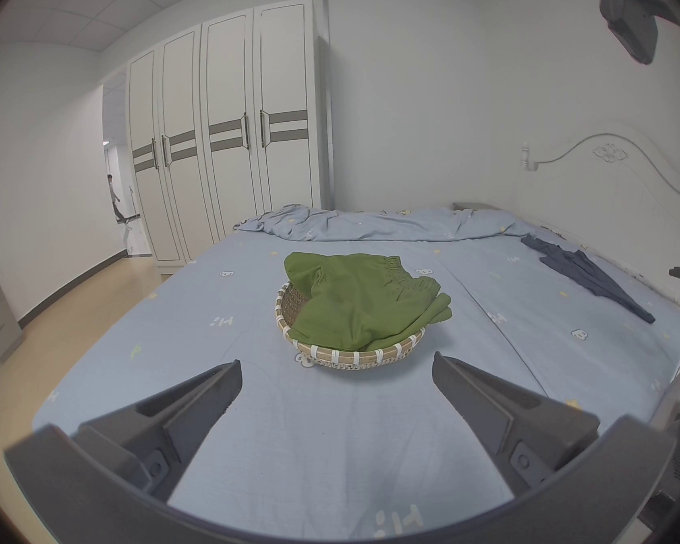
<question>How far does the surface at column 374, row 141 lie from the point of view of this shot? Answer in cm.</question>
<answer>158.6 centimeters</answer>
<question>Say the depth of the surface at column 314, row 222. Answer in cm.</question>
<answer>95.3 centimeters</answer>
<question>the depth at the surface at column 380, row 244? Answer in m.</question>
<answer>0.811 meters</answer>
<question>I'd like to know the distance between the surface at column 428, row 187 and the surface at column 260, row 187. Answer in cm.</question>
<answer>146.5 centimeters</answer>
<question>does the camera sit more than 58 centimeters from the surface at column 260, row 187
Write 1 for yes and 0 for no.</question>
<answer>1</answer>
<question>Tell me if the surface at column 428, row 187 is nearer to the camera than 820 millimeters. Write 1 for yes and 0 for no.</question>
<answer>0</answer>
